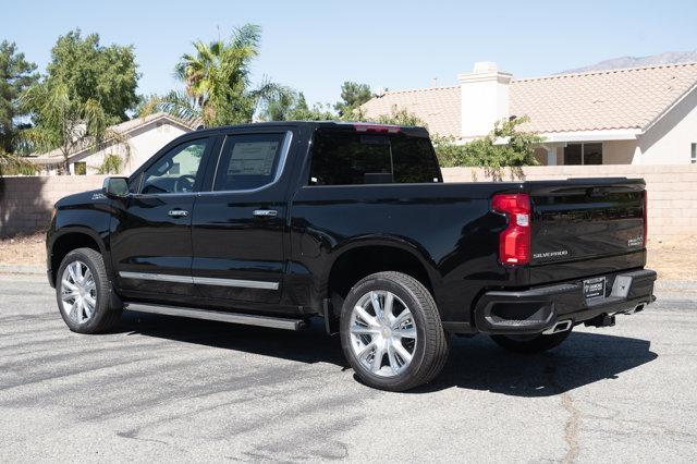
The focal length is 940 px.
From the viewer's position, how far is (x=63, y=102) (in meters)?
27.9

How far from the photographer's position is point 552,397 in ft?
22.1

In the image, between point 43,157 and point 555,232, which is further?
point 43,157

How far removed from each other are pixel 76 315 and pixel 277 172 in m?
3.00

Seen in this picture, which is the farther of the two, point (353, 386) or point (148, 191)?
point (148, 191)

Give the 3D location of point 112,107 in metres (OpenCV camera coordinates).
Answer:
(-15.22, -8.05, 60.78)

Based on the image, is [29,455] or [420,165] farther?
[420,165]

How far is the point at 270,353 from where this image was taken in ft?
27.8

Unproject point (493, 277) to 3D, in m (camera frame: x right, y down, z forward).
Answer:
(0.98, 0.30, 6.34)

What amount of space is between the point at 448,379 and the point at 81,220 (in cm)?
412

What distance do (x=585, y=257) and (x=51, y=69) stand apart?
2344 inches

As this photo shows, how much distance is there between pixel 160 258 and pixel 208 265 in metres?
0.64

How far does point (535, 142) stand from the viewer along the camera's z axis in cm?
2125

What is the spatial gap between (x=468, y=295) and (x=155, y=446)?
91.8 inches

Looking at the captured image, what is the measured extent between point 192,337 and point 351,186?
10.0ft

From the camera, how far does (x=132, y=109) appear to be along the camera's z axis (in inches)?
2576

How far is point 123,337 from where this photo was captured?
934cm

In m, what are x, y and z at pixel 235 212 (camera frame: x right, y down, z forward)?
(-0.94, -0.16, 7.87)

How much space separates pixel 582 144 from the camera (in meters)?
30.2

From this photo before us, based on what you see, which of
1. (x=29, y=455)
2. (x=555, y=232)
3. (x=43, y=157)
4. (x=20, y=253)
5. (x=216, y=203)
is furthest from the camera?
(x=43, y=157)

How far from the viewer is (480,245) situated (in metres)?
6.39

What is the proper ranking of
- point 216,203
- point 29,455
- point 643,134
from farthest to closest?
point 643,134, point 216,203, point 29,455

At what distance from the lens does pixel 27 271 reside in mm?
17000
